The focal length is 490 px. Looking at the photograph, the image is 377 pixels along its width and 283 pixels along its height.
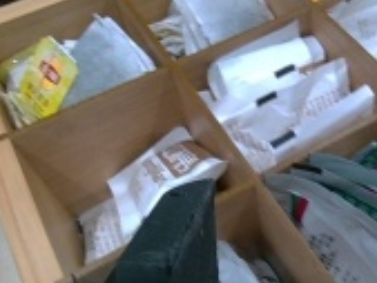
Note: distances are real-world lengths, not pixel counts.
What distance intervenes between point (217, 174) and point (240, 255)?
3.2cm

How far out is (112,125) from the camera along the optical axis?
0.708ft

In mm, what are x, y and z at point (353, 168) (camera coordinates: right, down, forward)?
(55, 9, 156)

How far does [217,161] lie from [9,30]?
123 millimetres

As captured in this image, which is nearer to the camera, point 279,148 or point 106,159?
point 279,148

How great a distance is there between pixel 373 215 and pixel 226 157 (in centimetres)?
6.0

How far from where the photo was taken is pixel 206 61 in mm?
213

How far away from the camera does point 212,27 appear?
0.220 meters

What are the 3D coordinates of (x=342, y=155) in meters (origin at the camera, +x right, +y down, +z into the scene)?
(0.056, 0.005, 0.170)

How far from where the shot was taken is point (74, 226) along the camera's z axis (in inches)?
9.08

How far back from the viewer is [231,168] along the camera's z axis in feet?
0.593

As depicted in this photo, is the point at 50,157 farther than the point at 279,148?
Yes

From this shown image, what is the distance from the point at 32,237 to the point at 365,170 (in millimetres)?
112

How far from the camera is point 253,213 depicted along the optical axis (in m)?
0.172

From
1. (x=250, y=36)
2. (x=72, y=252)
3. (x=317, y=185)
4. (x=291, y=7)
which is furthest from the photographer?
(x=291, y=7)

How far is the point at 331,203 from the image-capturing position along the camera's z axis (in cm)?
15.6

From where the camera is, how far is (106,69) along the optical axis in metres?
0.220

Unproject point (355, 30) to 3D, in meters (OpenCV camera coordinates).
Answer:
(0.080, -0.054, 0.227)

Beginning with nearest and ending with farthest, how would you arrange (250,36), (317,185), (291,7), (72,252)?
(317,185), (72,252), (250,36), (291,7)

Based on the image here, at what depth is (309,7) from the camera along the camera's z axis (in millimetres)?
219

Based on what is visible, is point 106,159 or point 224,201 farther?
point 106,159

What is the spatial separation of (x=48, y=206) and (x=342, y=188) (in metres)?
0.112

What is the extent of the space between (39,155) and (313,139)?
11.0 cm
